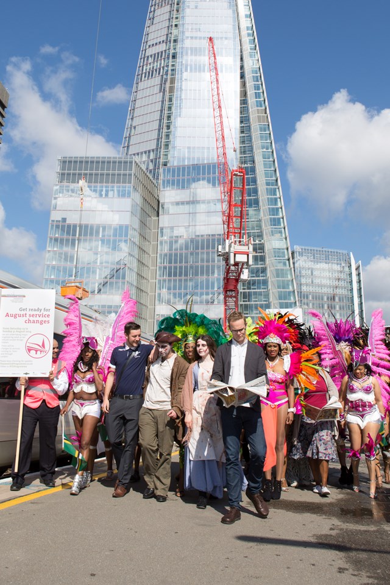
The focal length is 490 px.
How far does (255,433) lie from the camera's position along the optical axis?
5055 millimetres

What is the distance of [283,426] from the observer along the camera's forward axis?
6.04 meters

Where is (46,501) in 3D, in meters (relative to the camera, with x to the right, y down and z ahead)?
(-1.57, 2.21, 5.22)

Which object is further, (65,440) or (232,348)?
(65,440)

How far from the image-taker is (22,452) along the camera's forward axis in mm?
5984

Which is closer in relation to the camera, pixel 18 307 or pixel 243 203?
pixel 18 307

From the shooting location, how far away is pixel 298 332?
7.71 meters

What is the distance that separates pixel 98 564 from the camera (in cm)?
339

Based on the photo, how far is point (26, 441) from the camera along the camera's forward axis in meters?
6.07

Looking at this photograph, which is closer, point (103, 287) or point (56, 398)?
point (56, 398)

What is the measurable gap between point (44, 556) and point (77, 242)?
258 feet

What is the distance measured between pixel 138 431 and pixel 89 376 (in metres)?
0.93

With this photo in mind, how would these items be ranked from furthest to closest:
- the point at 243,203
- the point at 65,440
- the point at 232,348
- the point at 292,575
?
the point at 243,203 → the point at 65,440 → the point at 232,348 → the point at 292,575

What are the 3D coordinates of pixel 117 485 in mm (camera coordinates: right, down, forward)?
(-879, 2200, 5641)

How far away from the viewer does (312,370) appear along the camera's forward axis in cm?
654

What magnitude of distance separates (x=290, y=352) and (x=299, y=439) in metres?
1.17

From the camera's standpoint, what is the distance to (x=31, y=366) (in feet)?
20.3

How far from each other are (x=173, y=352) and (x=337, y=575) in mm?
3397

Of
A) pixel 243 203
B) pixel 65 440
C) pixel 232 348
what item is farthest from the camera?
pixel 243 203

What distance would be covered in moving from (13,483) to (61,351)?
2.05 meters

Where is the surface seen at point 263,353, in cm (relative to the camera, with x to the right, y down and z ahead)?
(72, 64, 519)

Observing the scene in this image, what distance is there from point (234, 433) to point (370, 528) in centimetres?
147

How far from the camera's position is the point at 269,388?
557cm
